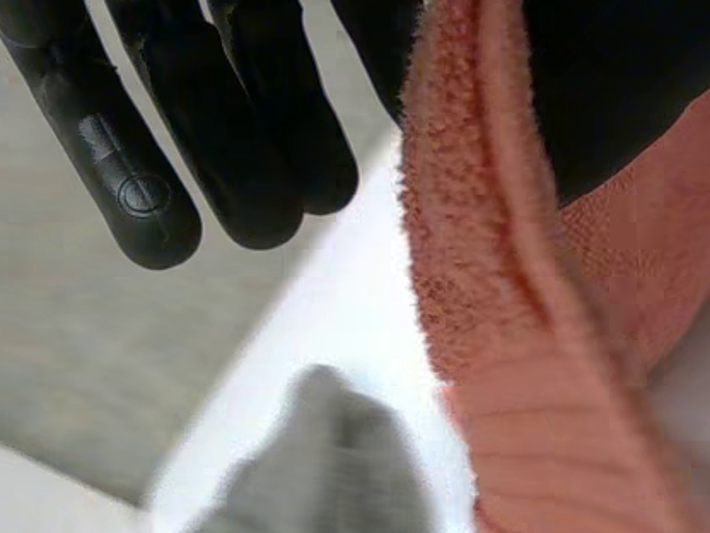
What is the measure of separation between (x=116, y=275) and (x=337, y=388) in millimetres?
352

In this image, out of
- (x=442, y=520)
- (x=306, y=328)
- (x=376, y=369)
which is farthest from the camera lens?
(x=306, y=328)

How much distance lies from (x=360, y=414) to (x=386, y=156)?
1.238ft

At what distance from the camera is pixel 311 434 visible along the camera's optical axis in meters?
0.425

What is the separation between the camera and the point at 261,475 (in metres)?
0.429

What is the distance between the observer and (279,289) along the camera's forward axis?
78.3cm

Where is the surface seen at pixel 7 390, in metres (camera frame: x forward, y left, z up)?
(0.703, 0.371, -0.132)

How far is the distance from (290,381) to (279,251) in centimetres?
20.5

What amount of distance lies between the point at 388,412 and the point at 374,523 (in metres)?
0.095

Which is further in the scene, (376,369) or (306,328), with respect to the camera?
(306,328)

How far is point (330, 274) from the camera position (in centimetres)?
68.8

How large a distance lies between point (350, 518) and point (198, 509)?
0.987 feet

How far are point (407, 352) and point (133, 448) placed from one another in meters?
0.431

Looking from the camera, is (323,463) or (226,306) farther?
(226,306)

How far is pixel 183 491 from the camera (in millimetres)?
680

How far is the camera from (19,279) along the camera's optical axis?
68.5 centimetres

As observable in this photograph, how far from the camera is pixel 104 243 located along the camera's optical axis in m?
0.706

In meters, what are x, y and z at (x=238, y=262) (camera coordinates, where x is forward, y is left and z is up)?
(0.762, 0.134, 0.005)

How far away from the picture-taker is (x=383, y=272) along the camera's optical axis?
1.937 feet

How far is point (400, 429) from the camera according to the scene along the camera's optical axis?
438 mm

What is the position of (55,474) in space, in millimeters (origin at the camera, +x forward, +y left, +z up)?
(720, 326, -226)

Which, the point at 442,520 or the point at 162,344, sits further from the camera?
the point at 162,344

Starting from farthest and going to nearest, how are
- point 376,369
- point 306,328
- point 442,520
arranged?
point 306,328, point 376,369, point 442,520
